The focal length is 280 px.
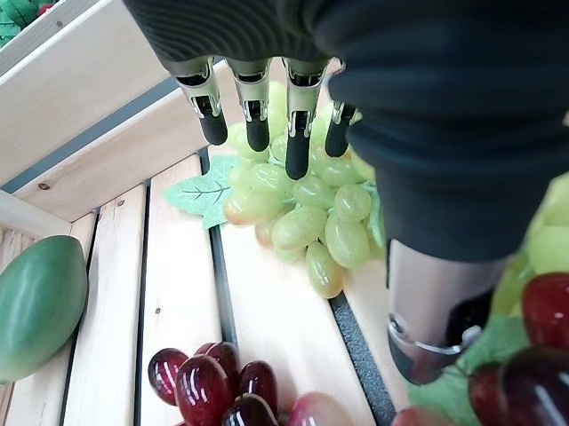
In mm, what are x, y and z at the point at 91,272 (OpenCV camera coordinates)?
(-180, 40, 253)

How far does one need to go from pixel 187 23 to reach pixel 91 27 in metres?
0.19

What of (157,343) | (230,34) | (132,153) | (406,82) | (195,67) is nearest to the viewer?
(406,82)

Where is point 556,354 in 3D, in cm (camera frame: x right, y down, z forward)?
(8.1, 3.9, 8.5)

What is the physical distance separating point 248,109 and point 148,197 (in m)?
0.19

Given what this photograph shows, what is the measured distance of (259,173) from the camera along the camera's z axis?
16.7 cm

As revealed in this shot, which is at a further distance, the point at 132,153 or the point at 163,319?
the point at 132,153

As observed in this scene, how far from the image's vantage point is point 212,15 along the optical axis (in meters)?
0.07

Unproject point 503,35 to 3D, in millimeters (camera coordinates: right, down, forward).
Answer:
(29, -27, 38)

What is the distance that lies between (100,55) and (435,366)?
0.916 ft

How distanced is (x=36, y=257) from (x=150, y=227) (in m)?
0.08

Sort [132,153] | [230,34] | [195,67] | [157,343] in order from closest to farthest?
1. [230,34]
2. [195,67]
3. [157,343]
4. [132,153]

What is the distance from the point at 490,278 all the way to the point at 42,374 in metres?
0.30

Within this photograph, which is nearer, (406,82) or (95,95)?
(406,82)

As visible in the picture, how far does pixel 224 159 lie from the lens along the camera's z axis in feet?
0.83

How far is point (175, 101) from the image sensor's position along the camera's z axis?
0.807 ft

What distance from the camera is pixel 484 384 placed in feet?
0.31

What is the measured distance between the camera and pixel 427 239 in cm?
5.9

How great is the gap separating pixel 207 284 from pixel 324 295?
9.0 cm

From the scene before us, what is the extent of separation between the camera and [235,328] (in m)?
0.17

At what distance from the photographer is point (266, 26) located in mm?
66

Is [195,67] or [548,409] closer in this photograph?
[548,409]

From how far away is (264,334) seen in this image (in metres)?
0.16
